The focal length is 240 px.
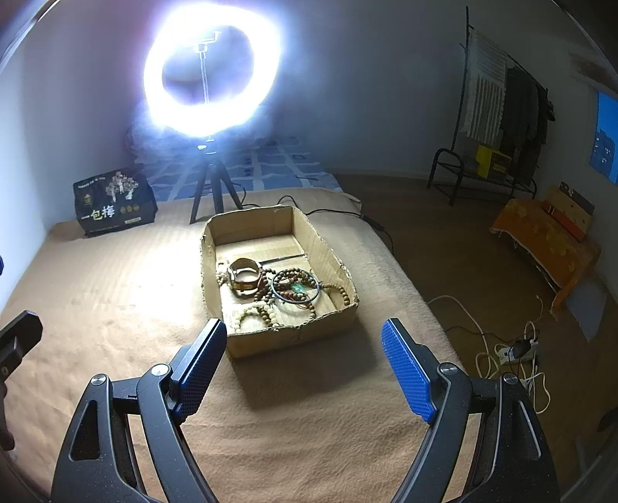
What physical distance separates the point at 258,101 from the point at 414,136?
5.619 ft

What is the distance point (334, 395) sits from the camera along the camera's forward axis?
0.232 metres

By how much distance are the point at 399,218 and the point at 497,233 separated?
73.1 centimetres

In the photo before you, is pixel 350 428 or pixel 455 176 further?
pixel 455 176

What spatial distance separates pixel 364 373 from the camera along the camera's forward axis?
253mm

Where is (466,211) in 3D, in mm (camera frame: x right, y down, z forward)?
(1204, -335, 1441)

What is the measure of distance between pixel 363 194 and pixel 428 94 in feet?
3.368

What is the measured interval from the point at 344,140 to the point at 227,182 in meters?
1.374

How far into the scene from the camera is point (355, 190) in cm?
153.5

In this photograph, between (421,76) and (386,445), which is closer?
(386,445)

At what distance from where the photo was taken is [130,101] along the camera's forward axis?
76.0cm

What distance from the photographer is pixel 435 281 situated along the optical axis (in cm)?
87.0

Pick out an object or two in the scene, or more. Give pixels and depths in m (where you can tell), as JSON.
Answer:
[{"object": "black snack bag", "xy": [114, 203], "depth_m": 0.443}, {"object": "shallow cardboard box", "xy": [340, 267], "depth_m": 0.311}, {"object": "power strip", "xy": [506, 354]}, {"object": "thin dark bangle", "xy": [296, 288]}, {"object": "tripod", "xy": [216, 183], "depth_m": 0.436}, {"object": "wide wooden bangle", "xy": [243, 277]}]

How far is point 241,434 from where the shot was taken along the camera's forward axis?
7.42 inches

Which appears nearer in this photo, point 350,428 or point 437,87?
point 350,428

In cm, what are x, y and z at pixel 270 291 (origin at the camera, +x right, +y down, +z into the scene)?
(-4.7, 4.8, 33.0)

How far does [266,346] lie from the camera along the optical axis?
0.815ft

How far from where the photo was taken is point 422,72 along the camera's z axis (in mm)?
1197
